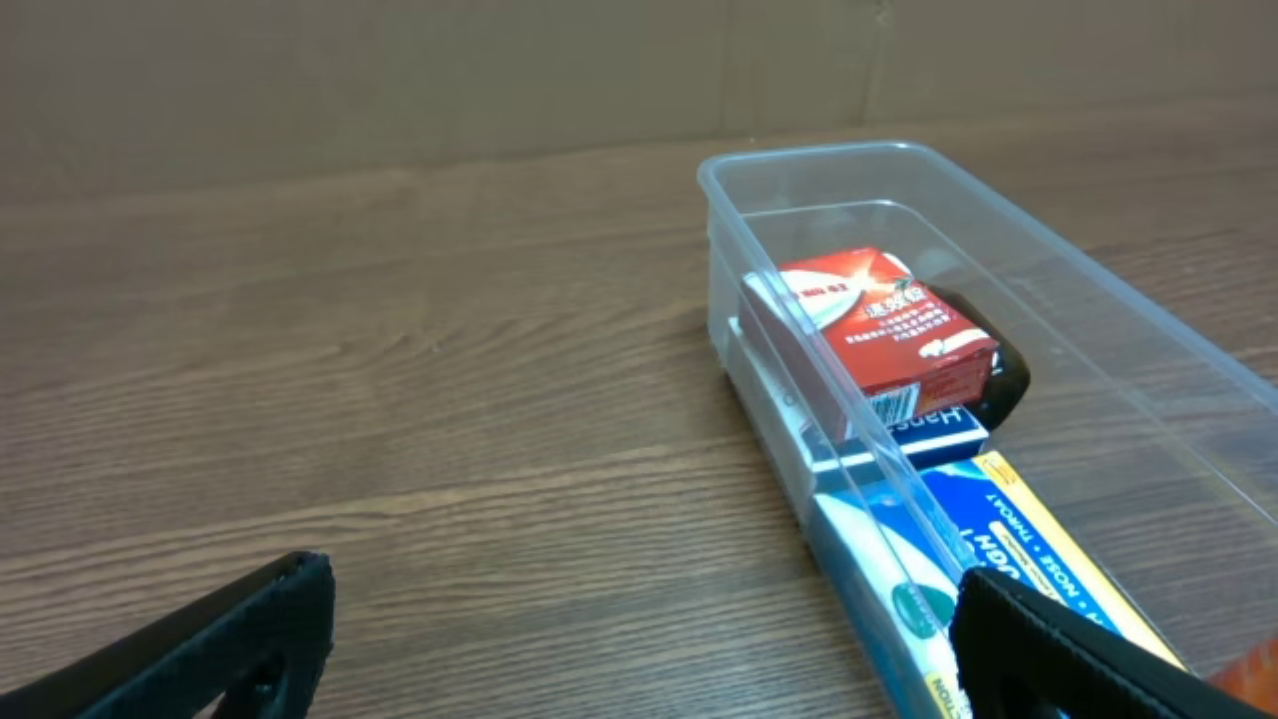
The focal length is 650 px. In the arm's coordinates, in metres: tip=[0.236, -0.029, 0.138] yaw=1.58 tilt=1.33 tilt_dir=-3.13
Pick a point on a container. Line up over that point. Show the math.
Container: pixel (879, 168)
Where the gripper would land: below the picture
Offset right in the picture ~ 0.127 m
Offset up in the picture ~ 0.285 m
Picture right, in the arm's axes = (cos(yaw), sin(yaw)) = (cos(1.58), sin(1.58)) = (-0.009, 1.000)
Picture up, in the arm's axes = (-sin(yaw), cos(yaw)) = (-1.000, -0.009)
Move = offset right * picture right + offset up * picture up = 0.127 * (-0.009, 1.000) + 0.285 * (-1.000, -0.009) = (-0.286, 0.124) m
Goal = tip + move = (0.236, -0.029) + (-0.286, 0.124) = (-0.050, 0.095) m
Length of the move = sqrt((-0.286)**2 + 0.124**2) = 0.312 m
Lined up before the move (within 0.02 m)? 0.312 >= 0.02, so no
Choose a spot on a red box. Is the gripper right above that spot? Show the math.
Red box: pixel (879, 330)
Where the gripper would land: below the picture
Offset right in the picture ~ 0.096 m
Offset up in the picture ~ 0.159 m
Picture right, in the arm's axes = (cos(yaw), sin(yaw)) = (cos(1.58), sin(1.58)) = (-0.009, 1.000)
Picture up, in the arm's axes = (-sin(yaw), cos(yaw)) = (-1.000, -0.009)
Move = offset right * picture right + offset up * picture up = 0.096 * (-0.009, 1.000) + 0.159 * (-1.000, -0.009) = (-0.160, 0.095) m
Goal = tip + move = (0.236, -0.029) + (-0.160, 0.095) = (0.076, 0.066) m
Length of the move = sqrt((-0.160)**2 + 0.095**2) = 0.186 m
Lined up (within 0.02 m)? 0.186 >= 0.02, so no
